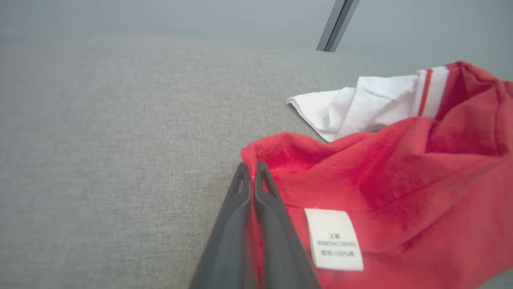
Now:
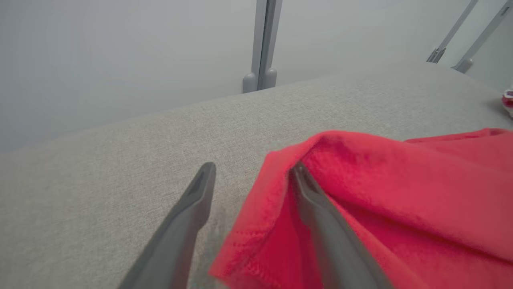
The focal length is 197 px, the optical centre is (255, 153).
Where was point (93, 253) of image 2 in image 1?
[205, 79]
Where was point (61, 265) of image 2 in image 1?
[185, 78]
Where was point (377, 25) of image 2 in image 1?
[450, 41]
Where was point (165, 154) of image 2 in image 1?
[252, 55]
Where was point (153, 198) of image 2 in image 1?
[243, 70]
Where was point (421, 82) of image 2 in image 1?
hidden
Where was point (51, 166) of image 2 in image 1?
[177, 40]
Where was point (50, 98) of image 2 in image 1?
[158, 22]
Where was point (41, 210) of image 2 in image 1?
[172, 55]
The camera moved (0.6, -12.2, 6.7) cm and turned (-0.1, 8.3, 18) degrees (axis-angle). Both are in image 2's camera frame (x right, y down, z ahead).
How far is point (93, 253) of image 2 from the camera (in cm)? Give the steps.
Same point in image 1: (205, 79)
Lens distortion: too large to triangulate
Depth by eye ≈ 13.0 cm
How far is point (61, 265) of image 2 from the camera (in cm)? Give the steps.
Same point in image 1: (185, 78)
Lens distortion: too large to triangulate
Depth by eye ≈ 12.4 cm
